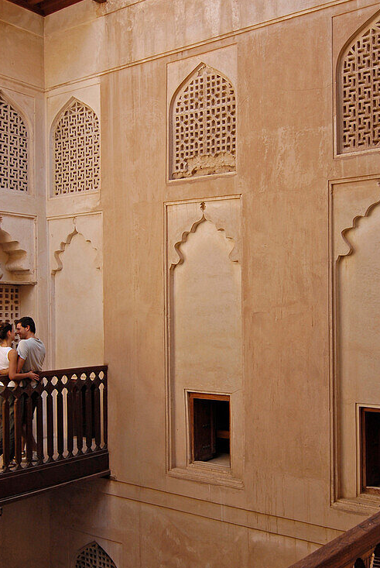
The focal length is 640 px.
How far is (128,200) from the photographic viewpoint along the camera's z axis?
6362 mm

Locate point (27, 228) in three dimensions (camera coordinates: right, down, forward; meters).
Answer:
(-1.76, -0.59, 7.02)

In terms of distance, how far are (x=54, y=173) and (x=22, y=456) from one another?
3.08m

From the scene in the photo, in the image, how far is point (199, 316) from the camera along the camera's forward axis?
5867mm

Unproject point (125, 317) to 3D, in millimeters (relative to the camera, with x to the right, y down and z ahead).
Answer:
(-637, 333, 6363)

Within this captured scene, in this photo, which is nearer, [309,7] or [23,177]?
[309,7]

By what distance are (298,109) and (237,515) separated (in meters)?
3.45

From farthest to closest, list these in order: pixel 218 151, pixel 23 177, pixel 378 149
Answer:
pixel 23 177, pixel 218 151, pixel 378 149

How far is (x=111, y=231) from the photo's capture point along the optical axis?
6.51 m

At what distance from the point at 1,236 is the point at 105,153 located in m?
1.42

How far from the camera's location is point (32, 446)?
557 cm

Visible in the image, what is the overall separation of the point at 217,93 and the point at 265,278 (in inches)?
68.8

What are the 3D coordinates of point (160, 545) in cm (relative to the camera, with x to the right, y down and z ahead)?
(-28, 251, 602)

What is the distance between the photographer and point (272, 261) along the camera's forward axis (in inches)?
209

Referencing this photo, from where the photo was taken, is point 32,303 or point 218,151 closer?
point 218,151

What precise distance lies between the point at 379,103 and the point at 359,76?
287 mm

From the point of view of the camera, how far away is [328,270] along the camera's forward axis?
4.99m

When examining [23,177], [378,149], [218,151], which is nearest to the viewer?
[378,149]

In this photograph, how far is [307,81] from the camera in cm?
517

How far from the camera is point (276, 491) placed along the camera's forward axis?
204 inches

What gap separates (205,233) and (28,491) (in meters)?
2.76

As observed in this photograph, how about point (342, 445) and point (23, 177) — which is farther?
point (23, 177)

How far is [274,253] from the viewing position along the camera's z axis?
209 inches
